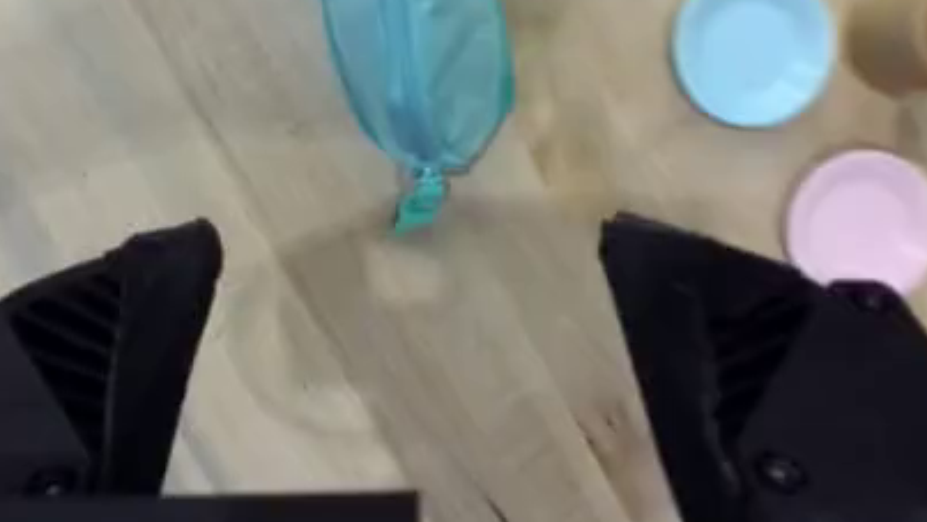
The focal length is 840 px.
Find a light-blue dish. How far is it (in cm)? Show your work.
Position in the image: (755, 24)
Opposite edges: (672, 45), (833, 45)
Size in pixels = 833 − 672 = 161 px
Actual size ≈ 8.0 cm
Depth = focal length × actual size ÷ size in pixels = 840 × 8.0 ÷ 161 = 41.7 cm
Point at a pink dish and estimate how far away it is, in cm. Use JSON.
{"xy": [863, 233], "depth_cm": 42.8}
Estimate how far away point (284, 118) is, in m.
0.421
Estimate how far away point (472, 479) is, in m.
0.438
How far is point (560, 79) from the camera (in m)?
0.424
